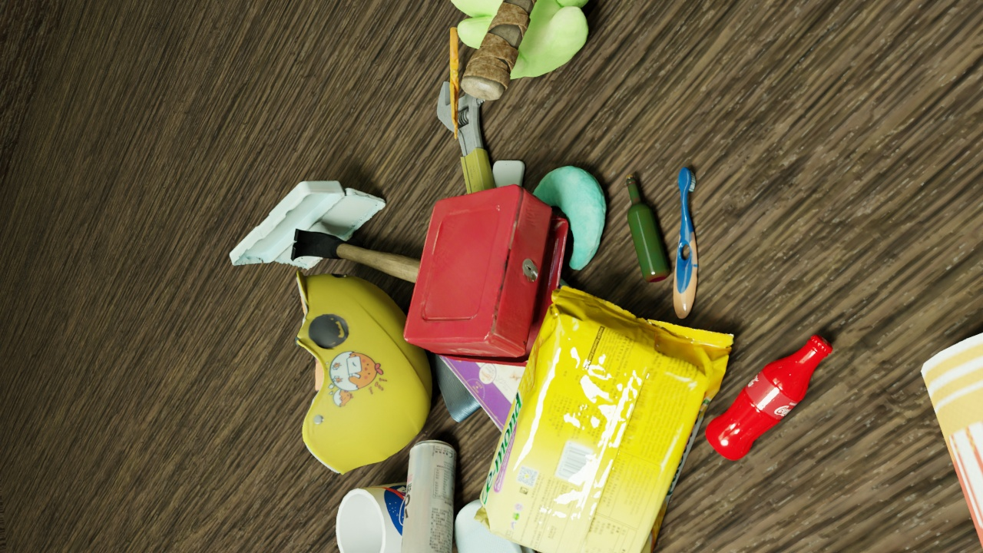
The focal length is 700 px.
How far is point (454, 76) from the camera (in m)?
0.797
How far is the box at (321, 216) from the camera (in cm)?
95.8
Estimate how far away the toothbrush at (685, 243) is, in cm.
62.8
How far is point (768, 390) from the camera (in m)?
0.533
